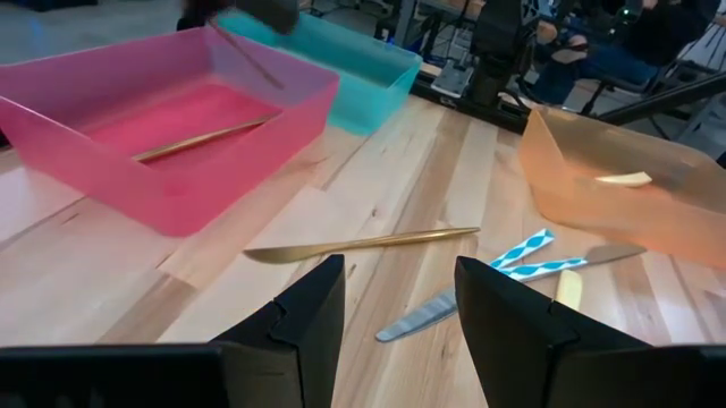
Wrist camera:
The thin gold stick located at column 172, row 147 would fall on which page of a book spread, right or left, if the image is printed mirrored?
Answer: right
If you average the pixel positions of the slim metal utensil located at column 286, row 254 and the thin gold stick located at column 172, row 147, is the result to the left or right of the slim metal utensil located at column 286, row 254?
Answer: left
